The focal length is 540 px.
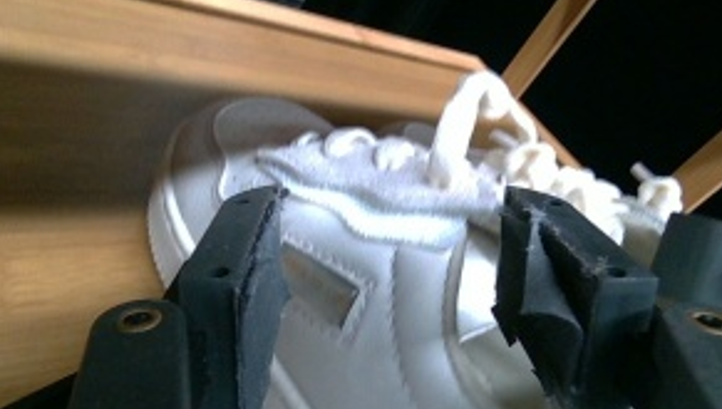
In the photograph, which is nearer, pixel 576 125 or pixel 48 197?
pixel 48 197

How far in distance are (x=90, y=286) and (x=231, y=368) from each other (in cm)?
8.0

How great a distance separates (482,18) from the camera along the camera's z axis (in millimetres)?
1413

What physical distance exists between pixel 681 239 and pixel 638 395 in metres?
0.09

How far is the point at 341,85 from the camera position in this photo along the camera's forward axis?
289 millimetres

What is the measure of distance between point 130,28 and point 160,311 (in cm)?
19.5

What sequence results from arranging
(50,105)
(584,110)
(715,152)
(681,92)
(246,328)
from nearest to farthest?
(246,328) < (50,105) < (715,152) < (681,92) < (584,110)

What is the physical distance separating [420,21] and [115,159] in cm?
143.8

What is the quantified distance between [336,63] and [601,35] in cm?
100.4

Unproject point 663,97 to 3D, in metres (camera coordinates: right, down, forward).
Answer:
(0.591, -0.209, 1.063)

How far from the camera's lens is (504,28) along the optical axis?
54.02 inches

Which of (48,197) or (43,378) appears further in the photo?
(48,197)

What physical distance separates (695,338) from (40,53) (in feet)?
0.69

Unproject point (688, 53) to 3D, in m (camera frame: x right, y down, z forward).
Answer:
(0.618, -0.286, 1.026)

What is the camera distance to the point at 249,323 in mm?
76

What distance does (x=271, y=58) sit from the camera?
0.27 m

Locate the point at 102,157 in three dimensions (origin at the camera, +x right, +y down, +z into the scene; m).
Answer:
(-0.082, -0.015, 0.168)

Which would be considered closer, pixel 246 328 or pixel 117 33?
pixel 246 328

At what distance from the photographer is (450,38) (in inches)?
58.56

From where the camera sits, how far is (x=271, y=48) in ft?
0.91

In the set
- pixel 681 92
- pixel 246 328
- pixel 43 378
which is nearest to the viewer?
pixel 246 328

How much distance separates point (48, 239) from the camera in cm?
13.9

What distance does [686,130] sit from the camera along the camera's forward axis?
104.6 cm
